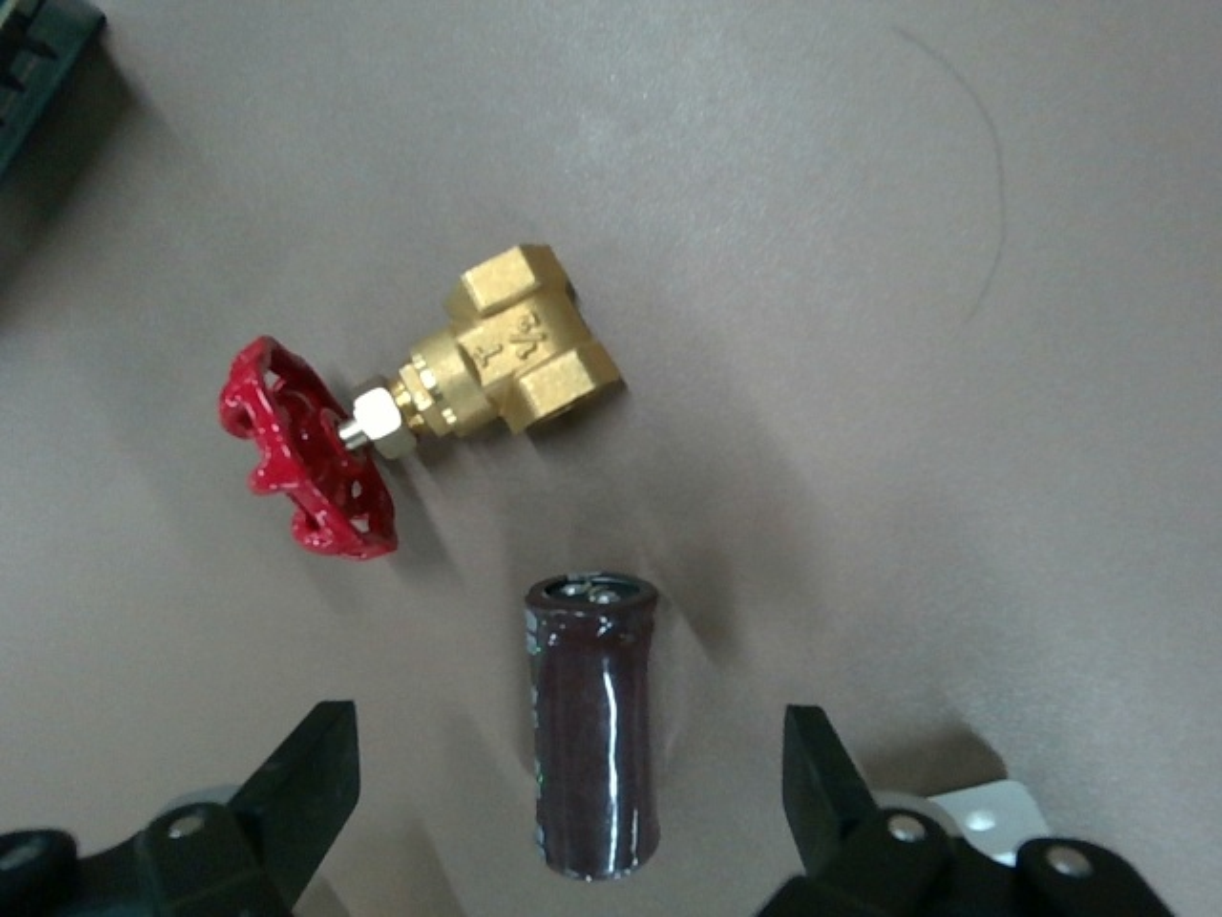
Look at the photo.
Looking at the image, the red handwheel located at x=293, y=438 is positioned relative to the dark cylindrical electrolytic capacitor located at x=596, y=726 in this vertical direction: up.
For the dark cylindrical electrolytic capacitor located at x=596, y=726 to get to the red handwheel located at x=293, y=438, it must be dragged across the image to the left.
